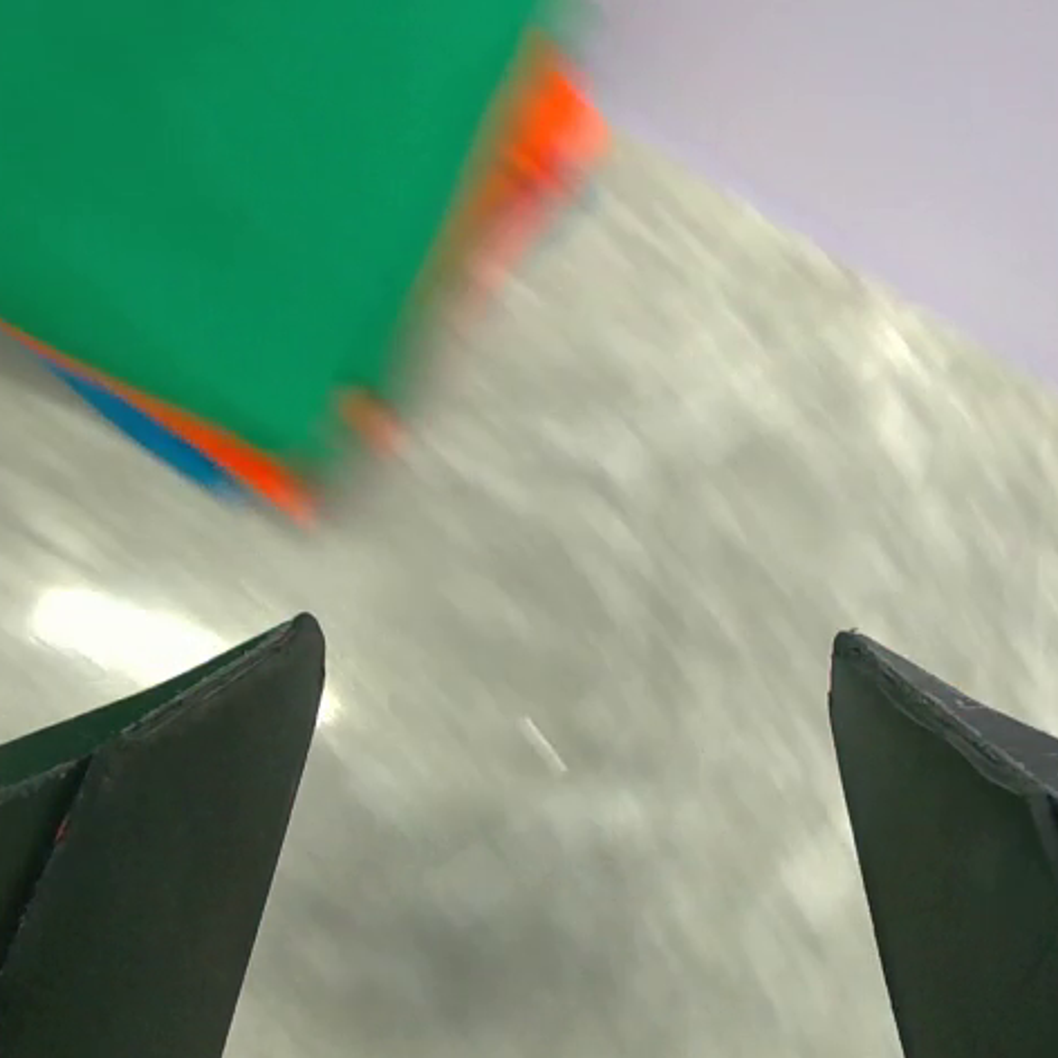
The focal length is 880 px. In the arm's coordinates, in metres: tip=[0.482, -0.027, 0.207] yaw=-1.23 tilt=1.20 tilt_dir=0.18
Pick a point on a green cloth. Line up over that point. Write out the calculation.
Green cloth: at (196, 191)
Where the gripper would land: (400, 727)
Gap right in the picture ≈ -0.087 m
Gap up in the picture ≈ 0.162 m
Picture right, in the arm's axes = (cos(yaw), sin(yaw)) = (cos(-1.23), sin(-1.23)) = (0.334, -0.942)
Picture up, in the arm's axes = (-sin(yaw), cos(yaw)) = (0.942, 0.334)
Move = gap right × picture right + gap up × picture up = -0.087 × (0.334, -0.942) + 0.162 × (0.942, 0.334) = (0.124, 0.136) m
Goal = tip + move = (0.482, -0.027) + (0.124, 0.136) = (0.606, 0.109) m
Distance to move = √(0.124² + 0.136²) = 0.184 m
Lined up before the move (within 0.02 m)? 0.184 ≥ 0.02, so no
